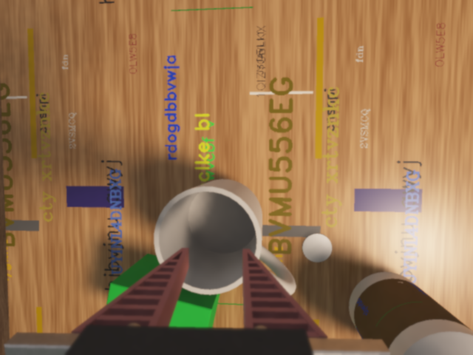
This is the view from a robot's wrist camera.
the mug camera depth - 265 mm.
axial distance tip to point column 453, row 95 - 108 mm.
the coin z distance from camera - 260 mm.
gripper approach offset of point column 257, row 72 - 124 mm.
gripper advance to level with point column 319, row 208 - 106 mm.
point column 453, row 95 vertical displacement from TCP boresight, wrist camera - Up: 89 mm.
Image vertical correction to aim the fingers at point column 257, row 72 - Up.
